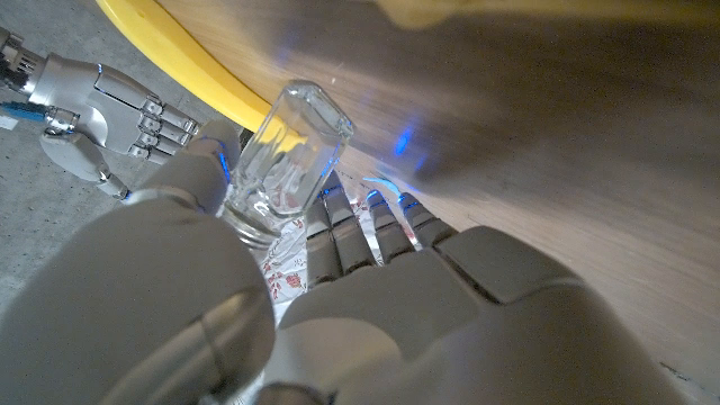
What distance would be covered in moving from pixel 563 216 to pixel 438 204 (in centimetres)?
10.2

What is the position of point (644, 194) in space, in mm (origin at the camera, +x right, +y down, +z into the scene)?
(73, -3, 64)

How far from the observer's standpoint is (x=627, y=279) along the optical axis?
4.42 inches

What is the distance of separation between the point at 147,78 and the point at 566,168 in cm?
97.1

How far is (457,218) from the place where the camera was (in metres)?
0.206

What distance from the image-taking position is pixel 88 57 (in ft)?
2.034

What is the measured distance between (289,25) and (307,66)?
2.3cm

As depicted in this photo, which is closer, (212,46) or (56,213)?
(212,46)

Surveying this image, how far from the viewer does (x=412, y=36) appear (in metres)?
0.065

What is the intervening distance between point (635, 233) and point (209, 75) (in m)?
0.273

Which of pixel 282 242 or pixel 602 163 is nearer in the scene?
pixel 602 163

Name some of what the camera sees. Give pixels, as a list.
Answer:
- salt shaker (281, 158)

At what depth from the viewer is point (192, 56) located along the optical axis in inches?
7.85

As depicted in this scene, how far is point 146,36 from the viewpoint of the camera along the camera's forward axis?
0.560 ft

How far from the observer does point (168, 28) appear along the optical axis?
0.179 m

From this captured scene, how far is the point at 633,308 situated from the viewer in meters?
0.139

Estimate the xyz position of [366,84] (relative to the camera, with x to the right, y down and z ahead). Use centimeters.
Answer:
(0.5, -4.6, 10.3)

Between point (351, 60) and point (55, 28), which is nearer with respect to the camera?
point (351, 60)
